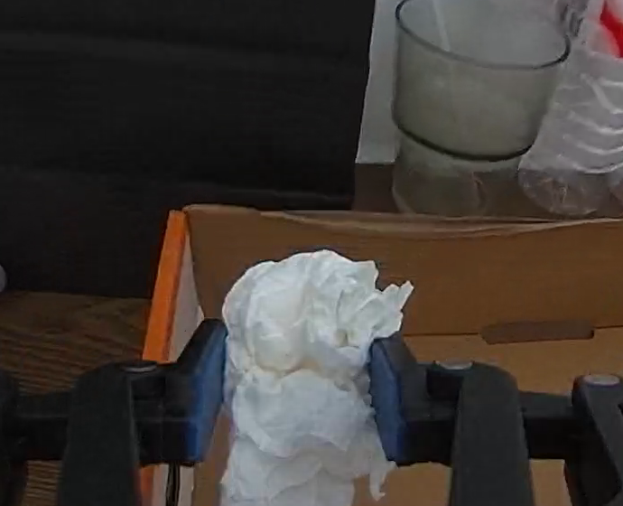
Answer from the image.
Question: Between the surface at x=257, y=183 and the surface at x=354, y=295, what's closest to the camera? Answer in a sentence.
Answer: The nearer to the camera, of the surface at x=257, y=183 and the surface at x=354, y=295, is the surface at x=354, y=295.

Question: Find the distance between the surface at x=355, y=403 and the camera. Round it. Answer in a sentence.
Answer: From where the picture was taken, the surface at x=355, y=403 is about 5 inches away.

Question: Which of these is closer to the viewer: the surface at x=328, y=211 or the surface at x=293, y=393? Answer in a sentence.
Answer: Between the surface at x=293, y=393 and the surface at x=328, y=211, the nearer to the camera turns out to be the surface at x=293, y=393.

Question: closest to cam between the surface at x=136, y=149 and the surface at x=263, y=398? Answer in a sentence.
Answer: Of the two, the surface at x=136, y=149 and the surface at x=263, y=398, the one nearest the camera is the surface at x=263, y=398.

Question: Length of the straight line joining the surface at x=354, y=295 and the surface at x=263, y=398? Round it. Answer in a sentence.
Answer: The distance from the surface at x=354, y=295 to the surface at x=263, y=398 is 1 inch.

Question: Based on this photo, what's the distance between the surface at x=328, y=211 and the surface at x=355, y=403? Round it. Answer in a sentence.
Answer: Measured in 3D, the distance from the surface at x=328, y=211 to the surface at x=355, y=403 is 5 inches.

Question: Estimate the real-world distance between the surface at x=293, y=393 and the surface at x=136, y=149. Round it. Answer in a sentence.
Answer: In the real scene, the surface at x=293, y=393 and the surface at x=136, y=149 are separated by 6 inches, point to point.

